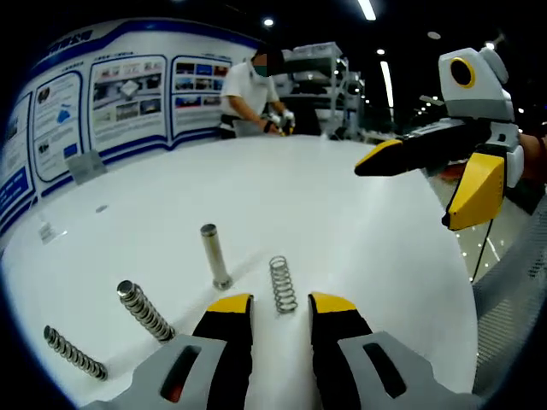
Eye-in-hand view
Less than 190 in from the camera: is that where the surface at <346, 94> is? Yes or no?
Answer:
Yes.
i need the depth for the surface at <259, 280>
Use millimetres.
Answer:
About 149 mm.
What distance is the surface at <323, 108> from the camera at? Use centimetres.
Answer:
Estimated at 304.1 cm.
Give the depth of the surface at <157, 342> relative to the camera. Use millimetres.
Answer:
Roughly 82 mm.
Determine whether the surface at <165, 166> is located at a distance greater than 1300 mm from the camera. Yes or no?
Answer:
No.
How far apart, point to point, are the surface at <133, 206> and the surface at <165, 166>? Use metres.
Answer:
~0.321 m
